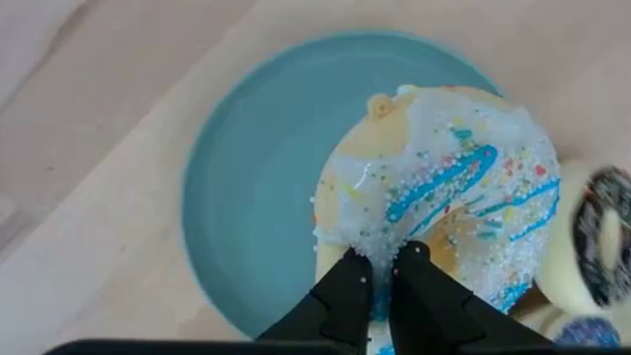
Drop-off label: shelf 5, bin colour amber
Q1. How far off is the blue plate near column 247, row 178 from whoever took this picture?
A1. 21.3 centimetres.

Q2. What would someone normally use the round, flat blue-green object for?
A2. It is normally used for serving or holding food.

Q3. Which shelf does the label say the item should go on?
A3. The label says it should go on shelf 5.

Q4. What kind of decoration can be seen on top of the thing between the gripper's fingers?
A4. It has white icing with blue squiggly lines and colorful sprinkles.

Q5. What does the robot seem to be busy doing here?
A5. Moving a toy donut

